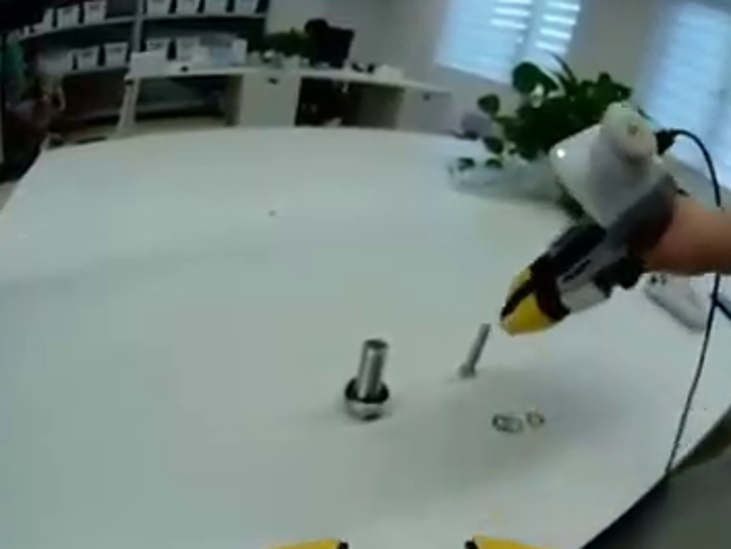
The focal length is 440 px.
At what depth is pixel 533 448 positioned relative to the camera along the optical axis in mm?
336

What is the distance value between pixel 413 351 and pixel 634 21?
303.3cm

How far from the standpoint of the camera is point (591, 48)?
251.4cm

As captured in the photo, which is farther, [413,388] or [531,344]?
[531,344]

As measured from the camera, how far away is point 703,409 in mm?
416

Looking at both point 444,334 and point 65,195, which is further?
point 65,195

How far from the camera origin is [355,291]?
19.92 inches

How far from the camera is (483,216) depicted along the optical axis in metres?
0.808

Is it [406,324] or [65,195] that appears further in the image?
[65,195]

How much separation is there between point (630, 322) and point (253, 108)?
286.8 cm

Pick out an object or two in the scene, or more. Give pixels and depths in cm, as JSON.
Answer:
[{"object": "loose bolt", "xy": [475, 351], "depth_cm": 39.3}, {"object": "threaded stud", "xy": [369, 373], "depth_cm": 32.8}, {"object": "white table", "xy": [166, 278], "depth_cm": 47.3}]

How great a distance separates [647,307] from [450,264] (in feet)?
1.166

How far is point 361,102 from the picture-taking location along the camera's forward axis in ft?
12.669

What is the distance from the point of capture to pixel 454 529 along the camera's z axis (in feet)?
0.861

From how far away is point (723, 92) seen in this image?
1.736 m

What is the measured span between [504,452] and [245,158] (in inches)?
31.04

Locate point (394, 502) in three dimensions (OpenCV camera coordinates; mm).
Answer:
(19, 159, 277)

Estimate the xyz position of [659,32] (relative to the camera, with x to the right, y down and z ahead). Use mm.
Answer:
(1779, -1659, 2022)
